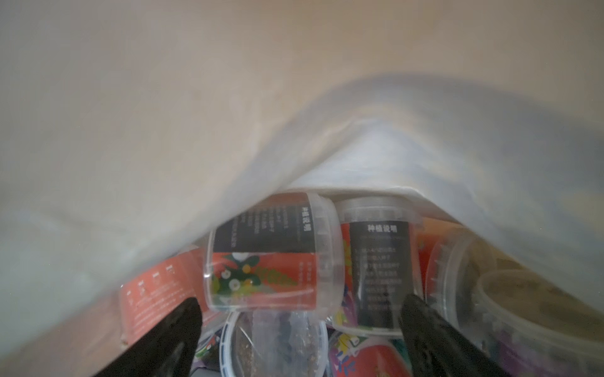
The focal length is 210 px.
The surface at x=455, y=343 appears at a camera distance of 6.6 cm.
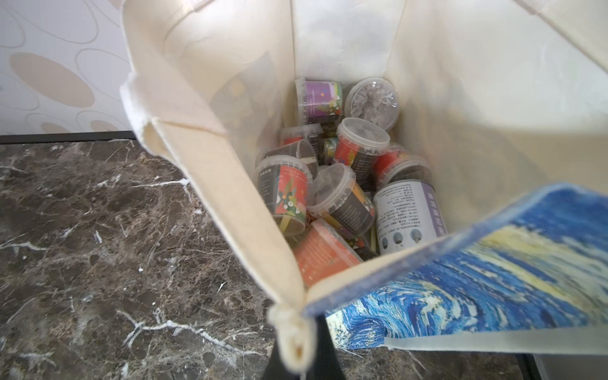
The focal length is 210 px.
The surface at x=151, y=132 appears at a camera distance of 7.3 cm.
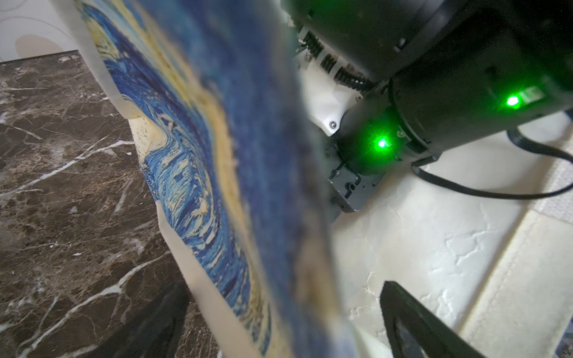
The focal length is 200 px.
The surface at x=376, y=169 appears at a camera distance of 14.8 cm.
